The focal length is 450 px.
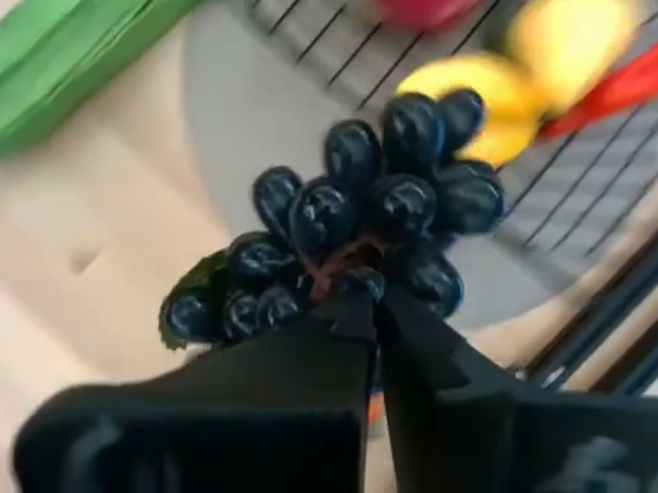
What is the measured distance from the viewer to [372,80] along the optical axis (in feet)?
1.106

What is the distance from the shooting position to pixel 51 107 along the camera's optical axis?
28.2 centimetres

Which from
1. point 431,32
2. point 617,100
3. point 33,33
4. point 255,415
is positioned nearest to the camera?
point 255,415

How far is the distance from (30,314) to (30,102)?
6.06 inches

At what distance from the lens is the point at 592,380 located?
34.7 centimetres

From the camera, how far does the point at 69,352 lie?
0.326 m

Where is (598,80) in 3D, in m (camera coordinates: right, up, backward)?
(0.178, 0.110, -0.297)

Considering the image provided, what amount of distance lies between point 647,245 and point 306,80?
11.80 inches

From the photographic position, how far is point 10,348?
322 millimetres

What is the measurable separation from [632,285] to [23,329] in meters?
0.463

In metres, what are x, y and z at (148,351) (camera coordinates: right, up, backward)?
(-0.136, -0.079, -0.331)

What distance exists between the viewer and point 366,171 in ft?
0.403

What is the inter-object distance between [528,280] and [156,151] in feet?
0.991

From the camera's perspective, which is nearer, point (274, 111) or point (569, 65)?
point (569, 65)

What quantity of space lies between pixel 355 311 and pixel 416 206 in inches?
1.51

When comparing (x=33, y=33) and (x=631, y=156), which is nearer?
(x=33, y=33)

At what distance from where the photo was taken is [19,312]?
0.321 meters

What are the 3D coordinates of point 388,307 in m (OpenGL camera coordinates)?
(0.012, -0.013, -0.093)

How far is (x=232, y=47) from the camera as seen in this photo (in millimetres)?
328

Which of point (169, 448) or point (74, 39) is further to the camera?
point (74, 39)

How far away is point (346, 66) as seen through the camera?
335 mm

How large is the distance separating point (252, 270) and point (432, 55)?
0.287 m

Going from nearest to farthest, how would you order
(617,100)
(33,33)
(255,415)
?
(255,415)
(33,33)
(617,100)
